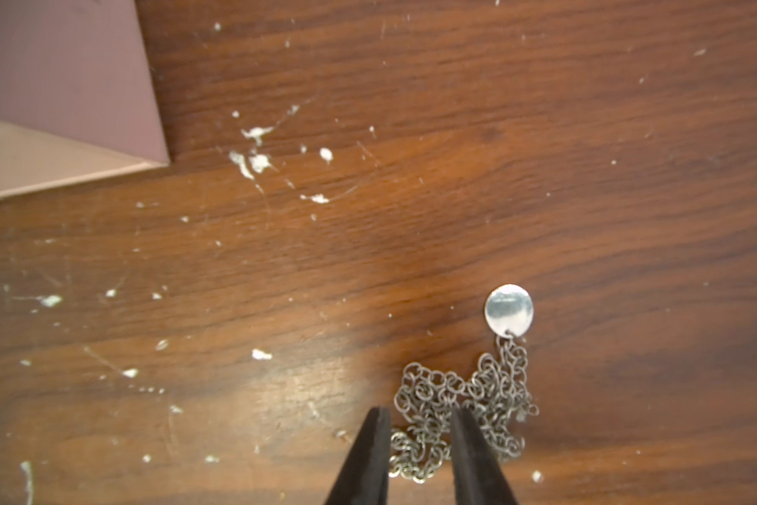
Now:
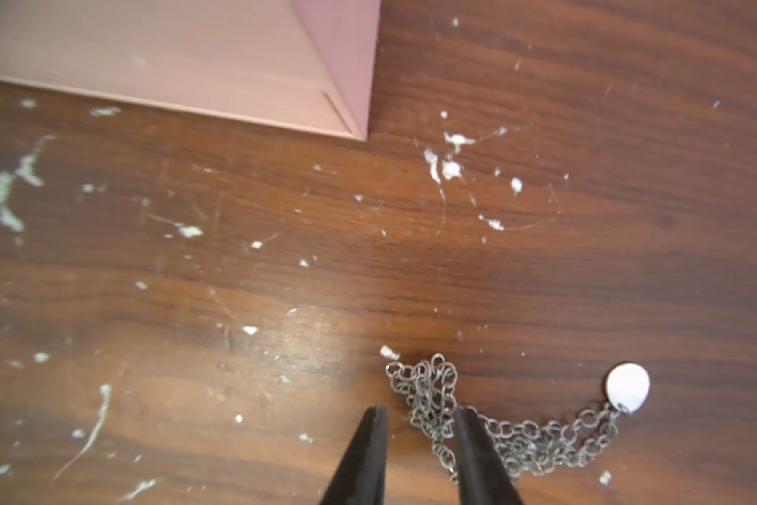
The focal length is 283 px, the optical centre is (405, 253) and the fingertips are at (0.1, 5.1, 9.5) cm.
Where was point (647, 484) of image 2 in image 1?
[569, 409]
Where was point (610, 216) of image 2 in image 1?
[429, 150]
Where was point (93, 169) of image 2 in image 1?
out of view
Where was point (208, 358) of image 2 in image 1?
[102, 410]
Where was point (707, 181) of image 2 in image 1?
[517, 80]
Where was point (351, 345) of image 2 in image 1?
[224, 358]
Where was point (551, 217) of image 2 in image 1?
[370, 173]
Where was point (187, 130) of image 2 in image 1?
[21, 212]
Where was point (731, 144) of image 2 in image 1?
[529, 35]
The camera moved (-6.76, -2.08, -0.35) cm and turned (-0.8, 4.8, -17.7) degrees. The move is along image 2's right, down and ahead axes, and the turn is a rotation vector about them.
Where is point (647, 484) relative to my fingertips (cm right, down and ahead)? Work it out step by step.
Same point in image 1: (569, 409)
Lens distortion: small
Corrected for the turn = (569, 409) rotated by (0.8, -4.8, 17.7) degrees = (487, 435)
Disparity in x = 487 - 647 = -160 px
Pixels from centre = 487 - 405 = 82 px
Depth = (focal length * move right - pixels from centre * move ahead) / disparity = (283 * (-6.76) - 82 * (-0.35)) / (-160) = (-1913.08 - (-28.7)) / (-160) = -1884.38 / (-160) = 11.8 cm
Right of the camera ≈ 10.1 cm
Down from the camera ≈ 9.0 cm
From the fingertips = (right, down, depth) - fingertips = (10.1, 9.0, 11.8) - (0.1, 5.1, 9.5) = (10.0, 3.9, 2.3) cm
Between the fingers? no
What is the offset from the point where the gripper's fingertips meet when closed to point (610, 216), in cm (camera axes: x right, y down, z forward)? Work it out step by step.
Same point in image 1: (429, 150)
Lens distortion: small
Corrected for the turn = (429, 150) rotated by (0.8, -4.8, 17.7) degrees = (436, 155)
Disparity in x = 436 - 610 = -174 px
Pixels from centre = 436 - 405 = 31 px
Depth = (focal length * move right - pixels from centre * move ahead) / disparity = (283 * (-6.76) - 31 * (-0.35)) / (-174) = (-1913.08 - (-10.85)) / (-174) = -1902.23 / (-174) = 10.9 cm
Right of the camera = (x - centre x) * depth / focal length = (610 - 405) * 10.9 / 283 = 7.9 cm
Down from the camera = (y - centre y) * depth / focal length = (216 - 253) * 10.9 / 283 = -1.4 cm
From the fingertips = (right, down, depth) - fingertips = (7.9, -1.4, 10.9) - (0.1, 5.1, 9.5) = (7.8, -6.5, 1.4) cm
Between the fingers? no
